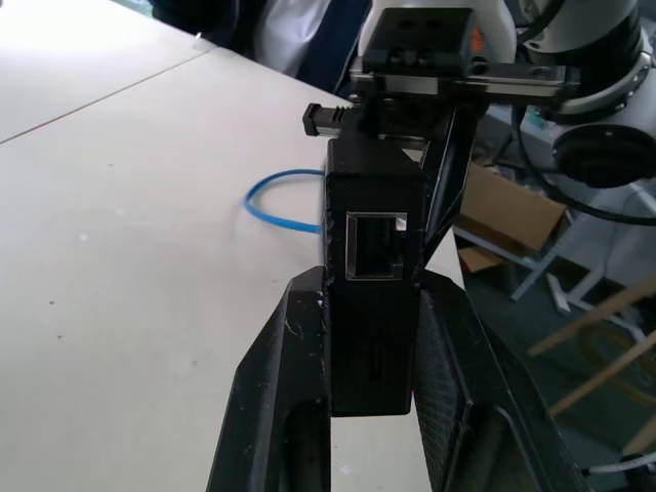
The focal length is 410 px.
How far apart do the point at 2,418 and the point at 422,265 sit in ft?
0.633

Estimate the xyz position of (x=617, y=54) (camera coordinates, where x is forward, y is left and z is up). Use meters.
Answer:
(0.218, -0.158, 0.106)

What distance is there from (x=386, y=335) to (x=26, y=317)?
0.208m

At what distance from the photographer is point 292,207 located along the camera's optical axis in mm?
373

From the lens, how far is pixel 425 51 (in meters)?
0.124

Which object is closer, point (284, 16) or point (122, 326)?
point (122, 326)

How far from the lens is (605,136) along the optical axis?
9.66 inches

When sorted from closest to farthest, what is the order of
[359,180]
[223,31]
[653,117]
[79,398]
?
[359,180] < [79,398] < [653,117] < [223,31]

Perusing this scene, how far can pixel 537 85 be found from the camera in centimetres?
11.7

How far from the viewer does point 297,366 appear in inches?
2.50

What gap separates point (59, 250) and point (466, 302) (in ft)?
0.830

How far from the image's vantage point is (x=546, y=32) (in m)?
0.215

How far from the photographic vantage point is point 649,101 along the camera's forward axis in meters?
0.235

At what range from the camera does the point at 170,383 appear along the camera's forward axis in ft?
0.680

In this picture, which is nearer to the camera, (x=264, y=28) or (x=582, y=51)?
(x=582, y=51)

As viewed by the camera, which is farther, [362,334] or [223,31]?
[223,31]

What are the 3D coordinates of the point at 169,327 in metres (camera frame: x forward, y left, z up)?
(0.232, 0.091, -0.046)

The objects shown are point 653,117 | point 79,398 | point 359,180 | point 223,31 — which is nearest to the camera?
point 359,180

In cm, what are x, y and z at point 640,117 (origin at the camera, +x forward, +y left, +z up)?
(23.6, -18.5, 7.7)

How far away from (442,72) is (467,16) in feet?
0.087

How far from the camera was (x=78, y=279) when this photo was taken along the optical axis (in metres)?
0.234

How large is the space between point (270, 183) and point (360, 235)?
1.043 ft

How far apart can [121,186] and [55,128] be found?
9.3cm
